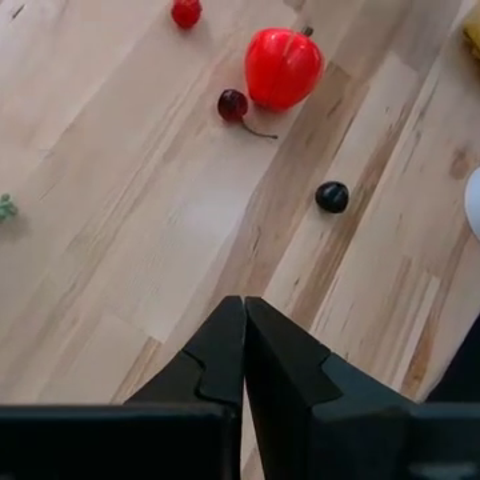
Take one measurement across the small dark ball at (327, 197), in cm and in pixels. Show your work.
Real size ≈ 2.5 cm
Edges: (315, 197), (348, 197)
Size in the image = 348 - 315 = 33 px
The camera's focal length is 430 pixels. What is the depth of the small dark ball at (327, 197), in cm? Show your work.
Depth = focal length × real size / size in the image = 430 × 2.5 / 33 = 32.6 cm
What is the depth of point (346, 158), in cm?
35.7
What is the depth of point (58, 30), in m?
0.308
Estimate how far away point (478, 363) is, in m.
0.347
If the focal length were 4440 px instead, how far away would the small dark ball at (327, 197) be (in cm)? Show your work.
Depth = focal length × real size / size in the image = 4440 × 2.5 / 33 = 336.4 cm
